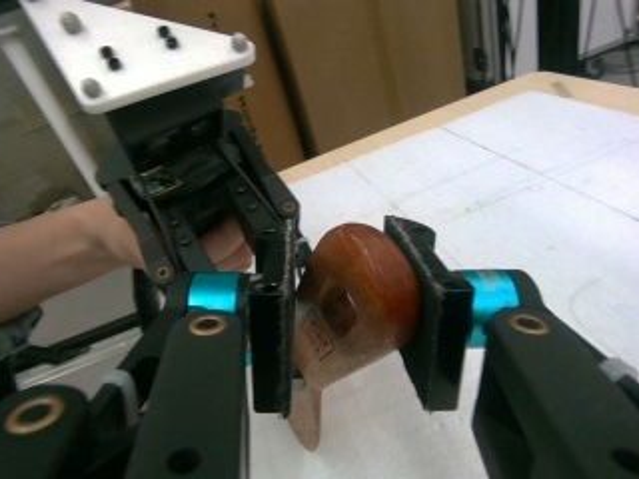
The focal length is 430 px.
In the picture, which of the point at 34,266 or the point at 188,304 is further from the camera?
the point at 34,266

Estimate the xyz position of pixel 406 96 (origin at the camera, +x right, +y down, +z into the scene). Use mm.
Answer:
(376, -622, 1908)

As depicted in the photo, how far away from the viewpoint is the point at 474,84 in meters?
2.114

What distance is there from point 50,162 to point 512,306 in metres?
2.724

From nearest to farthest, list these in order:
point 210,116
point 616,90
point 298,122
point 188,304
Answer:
point 188,304 → point 210,116 → point 616,90 → point 298,122

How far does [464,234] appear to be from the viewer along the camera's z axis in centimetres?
37.0

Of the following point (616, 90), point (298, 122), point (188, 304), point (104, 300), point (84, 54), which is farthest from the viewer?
point (298, 122)

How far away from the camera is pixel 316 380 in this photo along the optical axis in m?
0.142

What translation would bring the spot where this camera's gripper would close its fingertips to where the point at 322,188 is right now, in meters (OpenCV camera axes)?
(0.000, -0.068, 0.401)

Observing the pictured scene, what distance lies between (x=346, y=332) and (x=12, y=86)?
8.622ft

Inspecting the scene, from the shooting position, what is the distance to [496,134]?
19.75 inches

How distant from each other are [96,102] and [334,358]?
114 mm

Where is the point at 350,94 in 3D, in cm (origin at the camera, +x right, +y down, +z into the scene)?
(12.7, -60.3, 181.3)

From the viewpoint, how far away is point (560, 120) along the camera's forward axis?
1.602 feet

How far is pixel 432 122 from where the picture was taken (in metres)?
0.626

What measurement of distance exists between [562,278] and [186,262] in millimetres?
253

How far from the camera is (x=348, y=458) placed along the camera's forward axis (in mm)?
238

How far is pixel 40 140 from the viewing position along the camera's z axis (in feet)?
7.327

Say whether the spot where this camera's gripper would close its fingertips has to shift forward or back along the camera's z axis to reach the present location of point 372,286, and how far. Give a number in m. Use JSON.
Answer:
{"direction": "back", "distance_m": 0.025}

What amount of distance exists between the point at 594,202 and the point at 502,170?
0.314 ft

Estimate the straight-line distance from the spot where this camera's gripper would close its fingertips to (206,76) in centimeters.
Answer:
8.9

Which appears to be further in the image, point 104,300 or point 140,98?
point 104,300

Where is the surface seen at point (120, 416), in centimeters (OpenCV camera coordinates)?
(-3.0, 2.7, 6.3)

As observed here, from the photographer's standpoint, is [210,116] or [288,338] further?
[210,116]

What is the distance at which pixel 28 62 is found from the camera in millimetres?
1828

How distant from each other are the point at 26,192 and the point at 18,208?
11.1 centimetres

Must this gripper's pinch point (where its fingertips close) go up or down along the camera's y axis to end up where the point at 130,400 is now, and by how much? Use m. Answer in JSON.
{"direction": "down", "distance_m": 0.017}
